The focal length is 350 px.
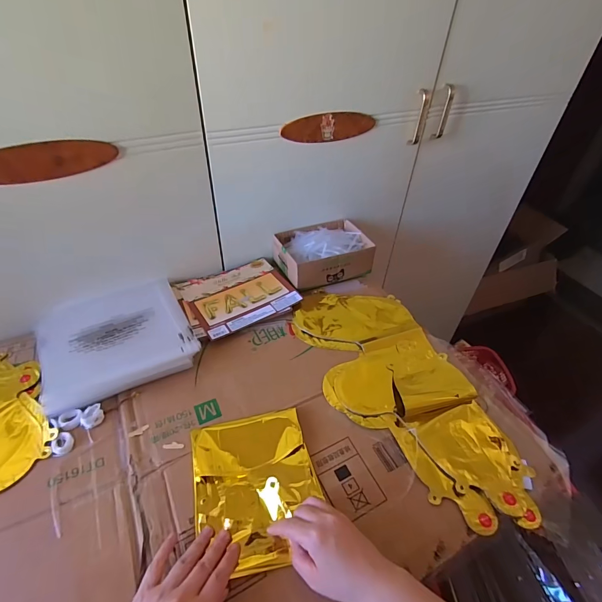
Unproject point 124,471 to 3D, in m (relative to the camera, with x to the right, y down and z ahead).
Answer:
(-0.226, 0.218, 0.448)

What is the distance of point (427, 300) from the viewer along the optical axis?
1.52 meters

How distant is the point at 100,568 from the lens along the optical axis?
1.224 ft

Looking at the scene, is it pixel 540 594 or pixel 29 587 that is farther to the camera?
pixel 540 594

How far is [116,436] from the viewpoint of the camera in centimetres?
48.0

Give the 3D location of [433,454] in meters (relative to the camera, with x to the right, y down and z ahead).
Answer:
(0.180, 0.209, 0.478)

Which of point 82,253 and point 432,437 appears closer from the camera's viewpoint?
point 432,437

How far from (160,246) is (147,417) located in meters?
0.32

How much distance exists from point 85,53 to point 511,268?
175.3 cm

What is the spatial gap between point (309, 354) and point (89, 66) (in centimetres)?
59.9

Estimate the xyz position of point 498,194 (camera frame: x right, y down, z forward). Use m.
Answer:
(0.650, -0.352, 1.155)

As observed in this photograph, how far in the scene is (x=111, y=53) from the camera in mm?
590

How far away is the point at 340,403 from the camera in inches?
20.76

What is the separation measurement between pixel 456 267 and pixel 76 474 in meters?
1.35

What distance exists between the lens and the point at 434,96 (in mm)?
722

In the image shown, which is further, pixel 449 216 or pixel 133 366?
pixel 449 216

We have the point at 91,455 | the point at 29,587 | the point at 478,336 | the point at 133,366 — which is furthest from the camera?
the point at 478,336

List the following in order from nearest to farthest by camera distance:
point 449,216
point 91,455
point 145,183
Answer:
point 91,455
point 145,183
point 449,216

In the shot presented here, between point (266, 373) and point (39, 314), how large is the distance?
39.1 cm

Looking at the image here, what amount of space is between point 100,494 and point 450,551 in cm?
42.2

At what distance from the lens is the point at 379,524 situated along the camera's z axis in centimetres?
41.8

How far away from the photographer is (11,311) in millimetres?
567

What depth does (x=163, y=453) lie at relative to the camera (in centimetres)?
46.3
